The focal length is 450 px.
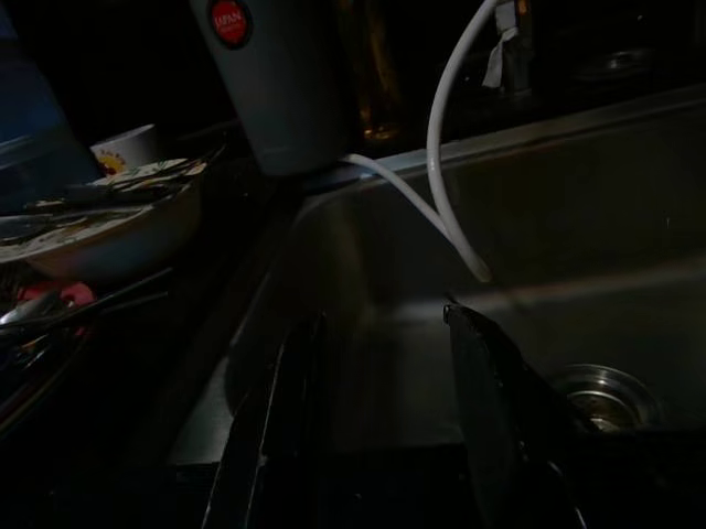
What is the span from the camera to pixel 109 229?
11.63 inches

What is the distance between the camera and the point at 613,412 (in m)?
0.397

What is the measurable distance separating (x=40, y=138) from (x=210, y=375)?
0.435 meters

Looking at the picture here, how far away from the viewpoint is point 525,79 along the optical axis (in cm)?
46.9

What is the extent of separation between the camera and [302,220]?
1.499 feet

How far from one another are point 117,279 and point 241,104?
230 millimetres

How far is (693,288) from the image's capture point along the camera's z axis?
45.6 centimetres

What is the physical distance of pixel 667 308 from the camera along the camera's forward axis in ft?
1.476

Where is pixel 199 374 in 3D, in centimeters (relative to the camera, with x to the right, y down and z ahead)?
(-8.8, 7.0, 25.5)

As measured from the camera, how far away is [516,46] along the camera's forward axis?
0.440 m

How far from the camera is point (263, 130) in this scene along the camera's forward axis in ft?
1.527

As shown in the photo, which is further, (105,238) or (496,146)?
(496,146)

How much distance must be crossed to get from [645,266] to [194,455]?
1.587 feet

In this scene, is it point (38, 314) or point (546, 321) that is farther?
point (546, 321)

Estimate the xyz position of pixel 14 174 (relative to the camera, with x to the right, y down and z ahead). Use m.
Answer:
(-0.382, -0.090, 0.503)

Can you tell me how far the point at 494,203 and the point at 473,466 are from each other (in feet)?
1.393

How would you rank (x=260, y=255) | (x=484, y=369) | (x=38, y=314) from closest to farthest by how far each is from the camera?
(x=484, y=369) < (x=38, y=314) < (x=260, y=255)
